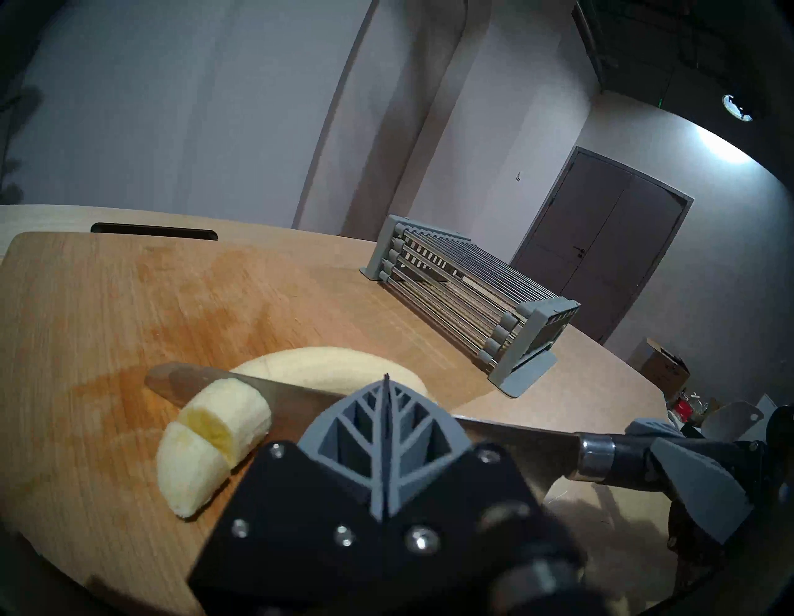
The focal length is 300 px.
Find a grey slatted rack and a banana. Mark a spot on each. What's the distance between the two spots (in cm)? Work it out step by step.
Grey slatted rack: pixel (494, 311), depth ≈ 31.4 cm
Banana: pixel (227, 414), depth ≈ 11.1 cm
Difference in the image plane ≈ 17.7 cm
Depth difference = 31.4 − 11.1 = 20.3 cm
Distance = √(difference in the image plane² + depth difference²) = √(17.7² + 20.3²) = 26.9 cm
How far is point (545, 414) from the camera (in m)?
0.294
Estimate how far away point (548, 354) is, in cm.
44.3
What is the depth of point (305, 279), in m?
0.295
